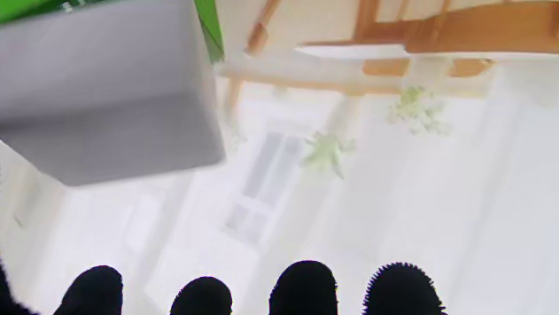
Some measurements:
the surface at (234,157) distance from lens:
70.6cm
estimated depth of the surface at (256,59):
72.9cm
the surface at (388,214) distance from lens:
51.5cm
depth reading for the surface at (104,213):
84.9cm
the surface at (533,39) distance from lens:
49.8cm
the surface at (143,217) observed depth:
78.1cm
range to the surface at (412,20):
59.8cm
